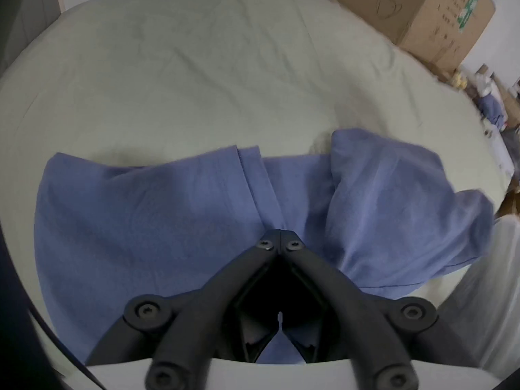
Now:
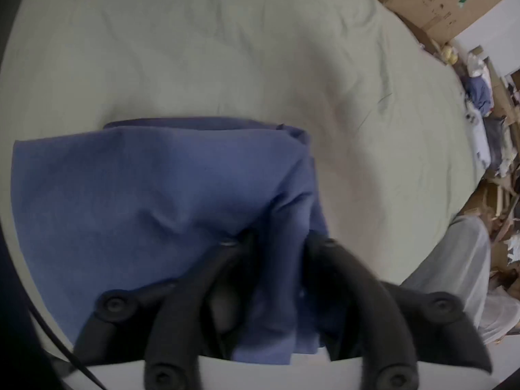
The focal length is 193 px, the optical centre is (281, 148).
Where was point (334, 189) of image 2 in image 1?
hidden
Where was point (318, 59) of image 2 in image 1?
[367, 100]
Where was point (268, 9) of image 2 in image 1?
[320, 60]
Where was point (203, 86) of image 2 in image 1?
[294, 121]
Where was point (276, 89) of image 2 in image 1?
[345, 124]
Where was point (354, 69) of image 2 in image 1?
[392, 106]
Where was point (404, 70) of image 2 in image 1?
[427, 102]
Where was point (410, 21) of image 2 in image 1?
[421, 57]
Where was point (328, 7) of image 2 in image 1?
[360, 56]
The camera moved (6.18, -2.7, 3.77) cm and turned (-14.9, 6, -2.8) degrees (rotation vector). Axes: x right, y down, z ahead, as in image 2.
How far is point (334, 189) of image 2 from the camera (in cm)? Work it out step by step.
In image 1: hidden, so can't triangulate
Estimated depth: about 17.5 cm
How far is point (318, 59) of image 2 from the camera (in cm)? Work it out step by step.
In image 1: (367, 100)
Lens distortion: too large to triangulate
Estimated depth: about 21.4 cm
